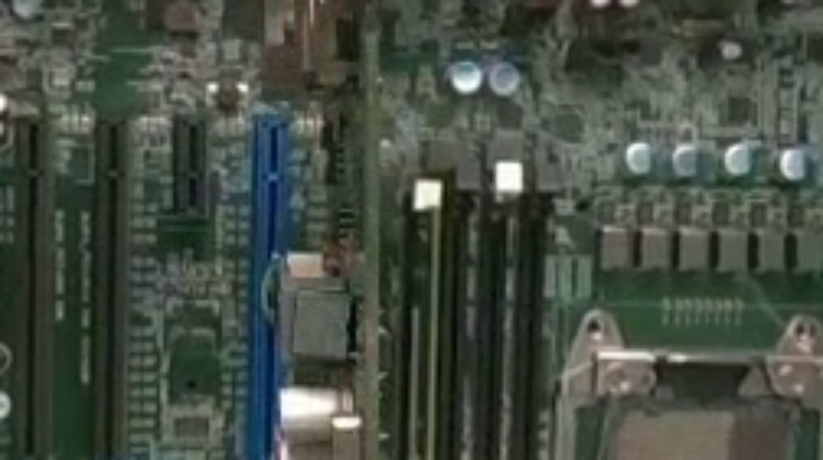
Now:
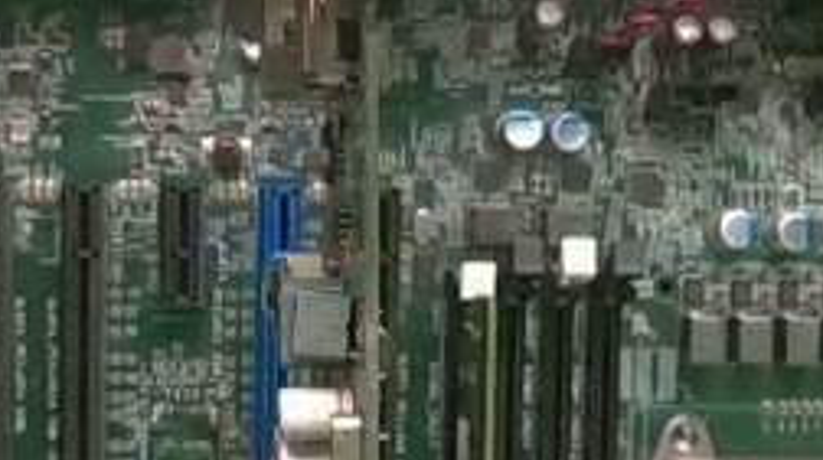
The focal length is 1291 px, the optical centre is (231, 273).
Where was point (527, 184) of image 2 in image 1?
[470, 122]
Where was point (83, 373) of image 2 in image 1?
[111, 272]
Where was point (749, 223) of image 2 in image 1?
[650, 154]
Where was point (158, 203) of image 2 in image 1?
[172, 136]
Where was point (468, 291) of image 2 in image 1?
[420, 204]
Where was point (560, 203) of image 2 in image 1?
[497, 138]
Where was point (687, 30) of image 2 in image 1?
out of view
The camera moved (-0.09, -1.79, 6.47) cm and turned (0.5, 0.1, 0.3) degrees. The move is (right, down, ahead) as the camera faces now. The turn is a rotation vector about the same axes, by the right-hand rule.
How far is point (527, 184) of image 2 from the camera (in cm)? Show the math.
Match in image 1: (470, 122)
Lens distortion: small
Without the rotation = (470, 122) rotated by (-0.5, -0.1, -0.3) degrees = (467, 132)
Shift in x = 467 - 527 = -60 px
Pixels from centre = 467 - 231 = 236 px
Depth = (focal length × move right - pixels from centre × move ahead) / shift = (1291 × (-0.09) - 236 × 6.47) / (-60) = (-116.19 - 1526.92) / (-60) = -1643.11 / (-60) = 27.4 cm
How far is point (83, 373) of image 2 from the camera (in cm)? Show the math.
Match in image 1: (111, 272)
Lens distortion: small
Without the rotation = (111, 272) rotated by (-0.5, -0.1, -0.3) degrees = (109, 284)
Shift in y = 284 - 373 = -89 px
Pixels from centre = 284 - 273 = 11 px
Depth = (focal length × move down - pixels from centre × move ahead) / shift = (1291 × (-1.79) - 11 × 6.47) / (-89) = (-2310.89 - 71.17) / (-89) = -2382.06 / (-89) = 26.8 cm
